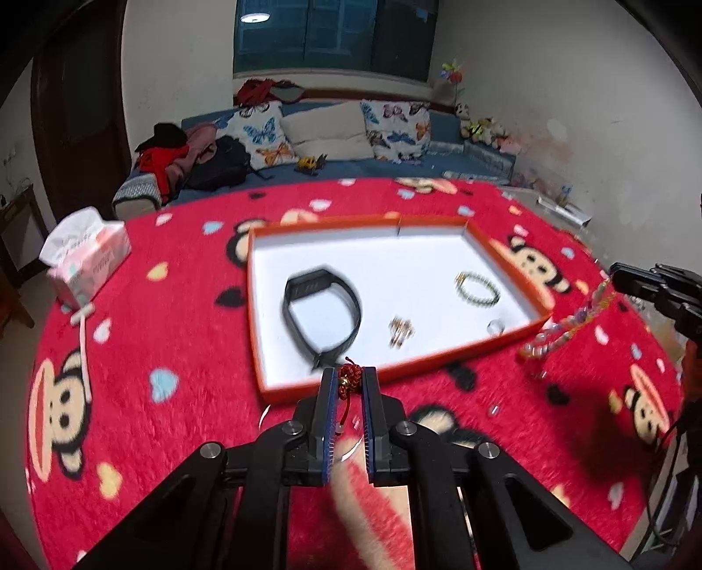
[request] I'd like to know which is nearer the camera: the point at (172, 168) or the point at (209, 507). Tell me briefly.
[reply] The point at (209, 507) is closer.
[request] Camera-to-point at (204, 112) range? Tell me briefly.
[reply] 1.257m from the camera.
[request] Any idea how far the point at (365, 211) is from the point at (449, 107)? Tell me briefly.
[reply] Estimated: 2.559m.
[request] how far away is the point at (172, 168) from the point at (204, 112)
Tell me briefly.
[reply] roughly 0.711m
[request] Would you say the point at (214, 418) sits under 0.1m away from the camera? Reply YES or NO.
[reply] NO.
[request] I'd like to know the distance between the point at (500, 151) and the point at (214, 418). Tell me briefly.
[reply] Roughly 2.429m in a straight line.
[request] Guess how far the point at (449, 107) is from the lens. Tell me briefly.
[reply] I'd say 1.980m.
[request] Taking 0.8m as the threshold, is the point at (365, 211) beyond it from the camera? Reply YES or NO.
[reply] NO.
